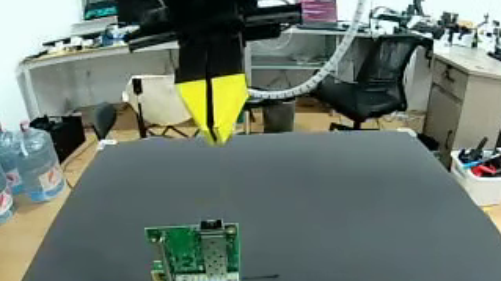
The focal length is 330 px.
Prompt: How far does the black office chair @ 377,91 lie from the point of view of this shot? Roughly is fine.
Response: 180 cm.

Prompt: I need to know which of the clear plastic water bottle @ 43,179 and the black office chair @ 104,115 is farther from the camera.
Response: The clear plastic water bottle.

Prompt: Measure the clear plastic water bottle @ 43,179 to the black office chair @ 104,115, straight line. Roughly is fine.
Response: 76 cm.

